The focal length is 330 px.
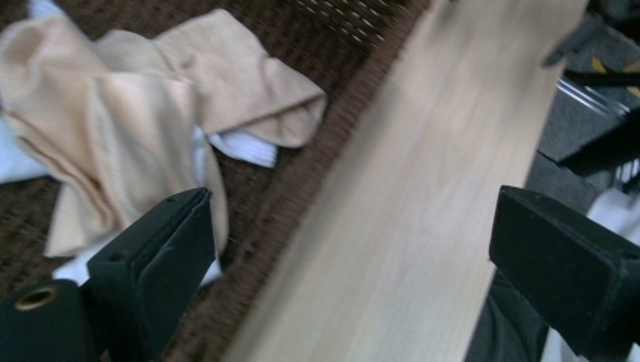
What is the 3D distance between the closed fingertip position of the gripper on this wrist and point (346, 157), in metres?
0.15

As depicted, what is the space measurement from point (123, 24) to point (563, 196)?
461mm

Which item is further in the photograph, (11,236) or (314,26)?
(314,26)

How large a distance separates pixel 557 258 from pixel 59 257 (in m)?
0.25

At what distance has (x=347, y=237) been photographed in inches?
9.71

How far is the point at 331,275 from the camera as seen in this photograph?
0.24 meters

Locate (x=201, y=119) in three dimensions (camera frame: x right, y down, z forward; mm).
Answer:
(-81, -42, 222)

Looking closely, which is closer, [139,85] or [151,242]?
[151,242]

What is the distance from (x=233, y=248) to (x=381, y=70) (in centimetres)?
14.8

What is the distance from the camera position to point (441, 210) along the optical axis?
0.27 metres

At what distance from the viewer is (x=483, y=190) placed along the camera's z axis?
0.922ft

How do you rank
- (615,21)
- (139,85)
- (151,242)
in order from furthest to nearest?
(615,21), (139,85), (151,242)

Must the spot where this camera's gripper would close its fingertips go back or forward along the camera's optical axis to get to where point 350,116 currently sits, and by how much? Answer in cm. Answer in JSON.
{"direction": "forward", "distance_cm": 2.9}

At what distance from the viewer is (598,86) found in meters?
1.09

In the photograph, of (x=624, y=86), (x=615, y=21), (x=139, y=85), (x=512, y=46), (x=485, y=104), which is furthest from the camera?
(x=624, y=86)

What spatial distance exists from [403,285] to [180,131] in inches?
7.57

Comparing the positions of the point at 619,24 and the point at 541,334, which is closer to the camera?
the point at 619,24

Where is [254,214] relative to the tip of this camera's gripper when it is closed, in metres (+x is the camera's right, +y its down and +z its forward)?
(-0.056, 0.016, 0.116)

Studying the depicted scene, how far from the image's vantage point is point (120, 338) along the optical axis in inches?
2.45

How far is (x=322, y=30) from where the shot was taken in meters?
0.27

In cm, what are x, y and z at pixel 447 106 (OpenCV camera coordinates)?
(11.4, -6.7, 29.3)

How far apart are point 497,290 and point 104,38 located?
40.9 cm

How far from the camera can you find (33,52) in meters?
0.17

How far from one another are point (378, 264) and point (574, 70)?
1322mm

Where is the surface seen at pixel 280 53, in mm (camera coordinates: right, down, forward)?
(-32, -102, 261)

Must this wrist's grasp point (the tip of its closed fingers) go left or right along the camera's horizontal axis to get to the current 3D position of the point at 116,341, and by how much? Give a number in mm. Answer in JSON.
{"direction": "left", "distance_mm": 49}

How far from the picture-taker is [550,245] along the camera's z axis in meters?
0.07
